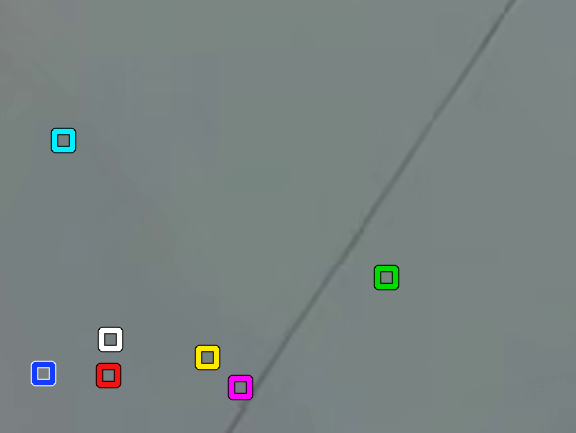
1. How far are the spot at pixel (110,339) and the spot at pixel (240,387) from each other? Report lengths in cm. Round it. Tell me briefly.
The distance is about 8 cm.
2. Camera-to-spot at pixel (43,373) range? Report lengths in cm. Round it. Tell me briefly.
Estimated at 43 cm.
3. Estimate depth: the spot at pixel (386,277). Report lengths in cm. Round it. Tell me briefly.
57 cm, roughly.
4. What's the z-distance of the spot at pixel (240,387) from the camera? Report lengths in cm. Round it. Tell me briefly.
The depth is 51 cm.
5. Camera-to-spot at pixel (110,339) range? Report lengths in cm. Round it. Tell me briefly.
The depth is 45 cm.
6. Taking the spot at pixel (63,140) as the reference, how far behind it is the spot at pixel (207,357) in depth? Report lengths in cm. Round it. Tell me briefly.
My estimate is 8 cm.
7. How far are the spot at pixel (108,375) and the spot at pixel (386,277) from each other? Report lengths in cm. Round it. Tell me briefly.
About 15 cm apart.
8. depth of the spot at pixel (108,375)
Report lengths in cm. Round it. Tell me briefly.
Looks like 45 cm.
